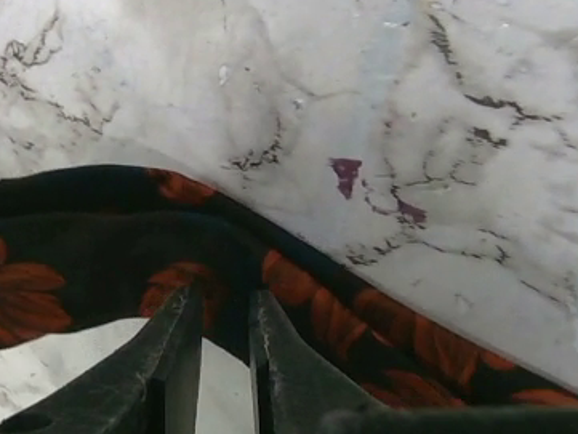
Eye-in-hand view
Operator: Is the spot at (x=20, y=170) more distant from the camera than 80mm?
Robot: yes
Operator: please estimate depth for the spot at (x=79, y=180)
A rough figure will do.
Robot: ~146mm
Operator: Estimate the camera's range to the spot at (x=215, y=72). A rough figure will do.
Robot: ~152mm
